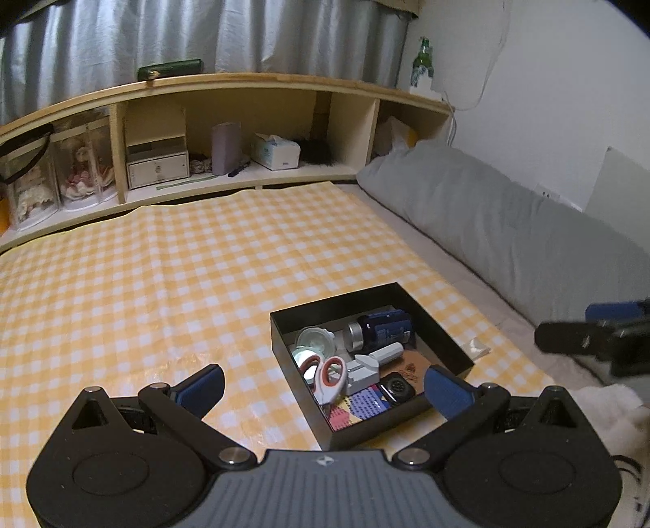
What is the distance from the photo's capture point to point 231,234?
22.95 inches

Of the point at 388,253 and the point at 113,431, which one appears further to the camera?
the point at 388,253

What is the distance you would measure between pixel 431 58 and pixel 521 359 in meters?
1.085

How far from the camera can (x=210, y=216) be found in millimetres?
616

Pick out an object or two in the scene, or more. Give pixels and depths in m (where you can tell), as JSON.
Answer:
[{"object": "smartwatch", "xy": [400, 388], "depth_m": 0.349}, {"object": "grey pillow", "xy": [508, 228], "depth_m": 0.578}, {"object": "dark blue jar", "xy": [386, 327], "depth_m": 0.392}, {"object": "yellow checked cloth", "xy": [182, 276], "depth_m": 0.477}, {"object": "clear tape strip", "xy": [475, 347]}, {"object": "colourful card", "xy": [358, 406], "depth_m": 0.326}]

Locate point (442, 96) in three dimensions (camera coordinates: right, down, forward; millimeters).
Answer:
(398, -674, 803)

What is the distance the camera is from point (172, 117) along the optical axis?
0.619 m

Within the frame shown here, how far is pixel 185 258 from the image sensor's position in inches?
20.11

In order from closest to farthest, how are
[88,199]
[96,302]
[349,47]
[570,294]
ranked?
[96,302] → [570,294] → [88,199] → [349,47]

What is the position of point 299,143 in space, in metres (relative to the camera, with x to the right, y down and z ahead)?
(-0.080, -0.499, 0.899)

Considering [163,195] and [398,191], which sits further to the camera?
[398,191]

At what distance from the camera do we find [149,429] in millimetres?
81

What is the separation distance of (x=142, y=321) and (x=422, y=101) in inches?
38.06

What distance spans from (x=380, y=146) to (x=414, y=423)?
959 millimetres

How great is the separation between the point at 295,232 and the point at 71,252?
0.486 m

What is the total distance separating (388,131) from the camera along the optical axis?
95.2 cm

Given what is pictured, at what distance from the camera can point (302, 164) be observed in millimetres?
888

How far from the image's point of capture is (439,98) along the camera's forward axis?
0.806m
